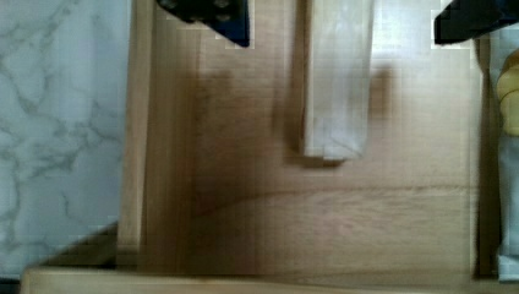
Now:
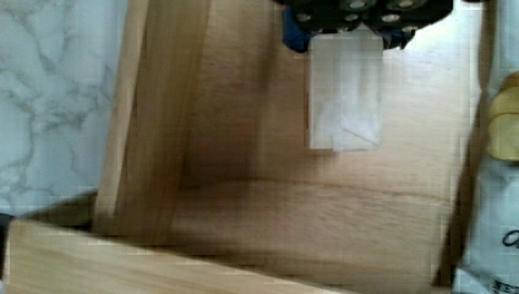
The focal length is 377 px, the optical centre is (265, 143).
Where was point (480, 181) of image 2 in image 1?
[504, 162]
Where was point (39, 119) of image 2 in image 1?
[24, 166]
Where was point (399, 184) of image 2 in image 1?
[421, 178]
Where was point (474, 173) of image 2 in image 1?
[495, 155]
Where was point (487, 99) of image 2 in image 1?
[492, 81]
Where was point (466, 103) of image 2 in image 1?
[473, 87]
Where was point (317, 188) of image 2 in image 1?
[338, 194]
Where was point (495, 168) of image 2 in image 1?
[516, 146]
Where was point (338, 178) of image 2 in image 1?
[358, 180]
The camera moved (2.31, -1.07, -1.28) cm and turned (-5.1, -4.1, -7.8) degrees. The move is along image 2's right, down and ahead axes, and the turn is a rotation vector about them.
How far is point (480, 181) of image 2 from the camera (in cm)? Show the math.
Match in image 1: (504, 162)
Lens distortion: small
With the camera's turn undone = (504, 162) rotated by (5.1, 4.1, 7.8) degrees = (540, 164)
Parallax in x = 540 − 480 = 60 px
Pixels from centre = 540 − 265 = 275 px
Depth = (focal length × move right − pixels from centre × move ahead) ÷ parallax = (377 × 2.31 − 275 × (-1.28)) ÷ 60 = (870.87 − (-352)) ÷ 60 = 1222.87 ÷ 60 = 20.4 cm
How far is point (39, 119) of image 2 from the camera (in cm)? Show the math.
Match in image 1: (24, 166)
Lens distortion: small
With the camera's turn undone = (24, 166) rotated by (5.1, 4.1, 7.8) degrees = (61, 102)
Parallax in x = 61 − 39 = 22 px
Pixels from centre = 61 − 265 = -204 px
Depth = (focal length × move right − pixels from centre × move ahead) ÷ parallax = (377 × 2.31 − (-204) × (-1.28)) ÷ 22 = (870.87 − 261.12) ÷ 22 = 609.75 ÷ 22 = 27.7 cm
